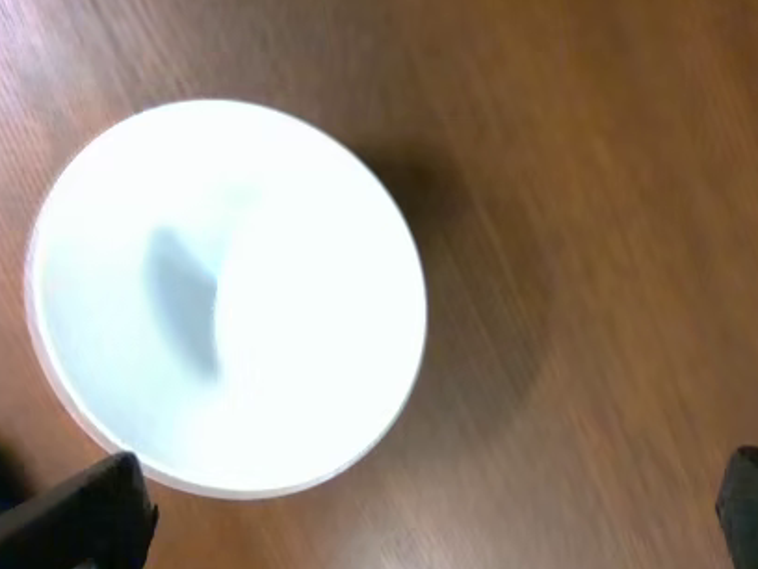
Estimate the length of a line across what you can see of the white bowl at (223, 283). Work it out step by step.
True span ≈ 12.9 cm
Opposite edges: (51, 193), (403, 405)
Apparent span = √((403 − 51)² + (405 − 193)²) = 411 px
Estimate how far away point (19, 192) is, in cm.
22.2
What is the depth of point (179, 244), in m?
0.22
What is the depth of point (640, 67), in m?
0.20
